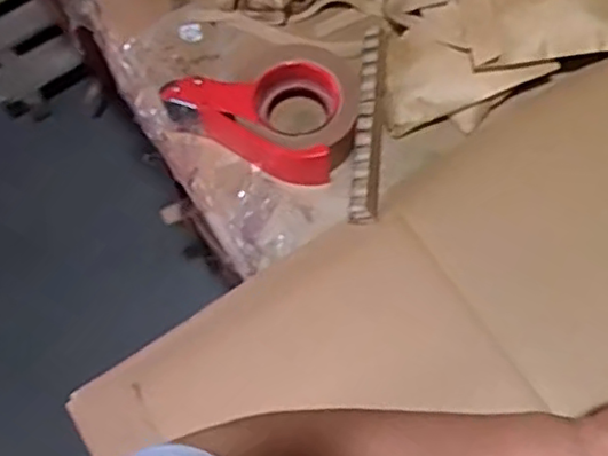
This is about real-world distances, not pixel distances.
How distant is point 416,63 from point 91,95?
1061mm

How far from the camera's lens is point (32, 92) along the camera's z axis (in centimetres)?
162.2

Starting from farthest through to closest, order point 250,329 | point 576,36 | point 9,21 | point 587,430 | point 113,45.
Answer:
point 9,21 → point 113,45 → point 576,36 → point 250,329 → point 587,430

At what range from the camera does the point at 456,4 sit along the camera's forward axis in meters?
0.770

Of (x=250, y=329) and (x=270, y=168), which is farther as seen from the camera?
(x=270, y=168)

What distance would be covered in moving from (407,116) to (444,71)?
6.1 centimetres

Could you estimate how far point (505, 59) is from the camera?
725 mm

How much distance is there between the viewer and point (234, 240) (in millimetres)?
746

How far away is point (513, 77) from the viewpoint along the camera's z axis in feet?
2.445

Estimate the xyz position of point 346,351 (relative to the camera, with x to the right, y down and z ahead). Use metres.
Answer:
(0.035, 0.099, 0.635)

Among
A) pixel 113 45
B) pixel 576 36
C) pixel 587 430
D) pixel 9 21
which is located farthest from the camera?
pixel 9 21

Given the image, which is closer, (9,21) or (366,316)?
(366,316)

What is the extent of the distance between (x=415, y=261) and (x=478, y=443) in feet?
0.786

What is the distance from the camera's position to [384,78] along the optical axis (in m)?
0.749

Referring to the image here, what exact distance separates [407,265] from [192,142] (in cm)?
26.7

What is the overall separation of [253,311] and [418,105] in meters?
0.265

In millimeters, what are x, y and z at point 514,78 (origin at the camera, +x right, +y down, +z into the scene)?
(206, -146, 747)

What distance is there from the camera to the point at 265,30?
32.84 inches

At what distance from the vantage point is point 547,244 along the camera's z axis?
78.6cm

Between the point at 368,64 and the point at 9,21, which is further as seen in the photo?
the point at 9,21

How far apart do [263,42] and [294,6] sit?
0.052 m

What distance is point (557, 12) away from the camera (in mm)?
721

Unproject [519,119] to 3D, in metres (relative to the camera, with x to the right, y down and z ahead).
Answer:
(0.212, -0.107, 0.754)
